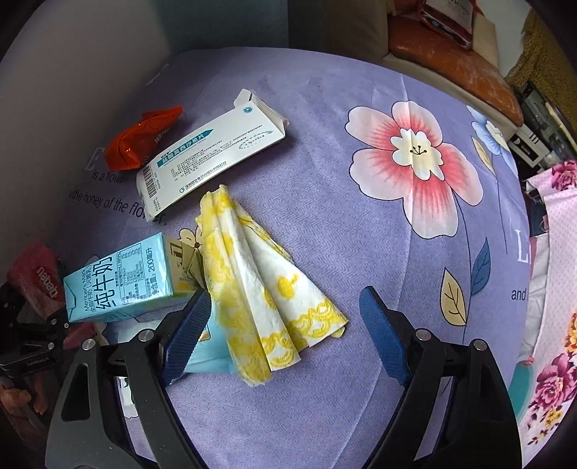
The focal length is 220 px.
### Depth estimate for the yellow-and-white folded paper napkin at pixel (260, 289), please. Measure in millimetres. Not visible? Then just say "NOT_FOUND".
I'd say 129 millimetres.

### Is there a teal milk carton in this image? (Y/N)
Y

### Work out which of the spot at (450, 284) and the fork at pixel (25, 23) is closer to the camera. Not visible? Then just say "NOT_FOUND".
NOT_FOUND

